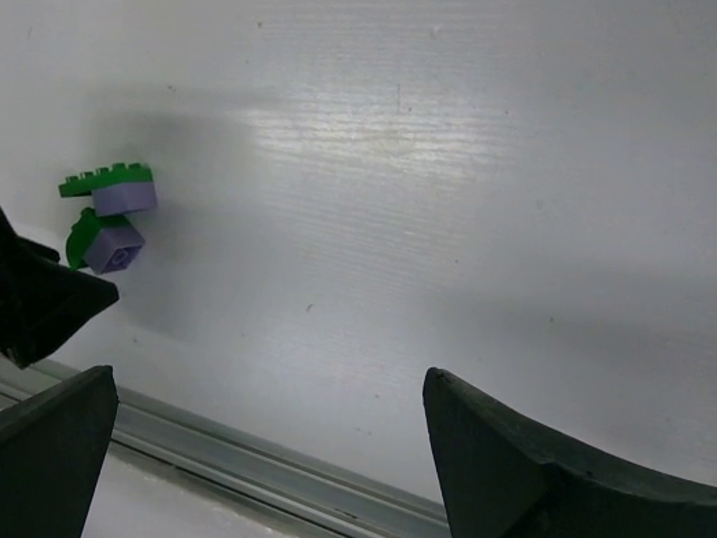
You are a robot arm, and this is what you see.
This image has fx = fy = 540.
Does the light purple lego @ (x=131, y=197) come after or before the image centre in a left-to-right scan?
before
To get the light purple lego @ (x=131, y=197) out of the picture by the longest sideways route, do I slide it right or left?
right
If the gripper's lateral error is its position minus the green lego @ (x=79, y=185)'s, with rightward positive in the camera view, is that error negative or positive?
positive
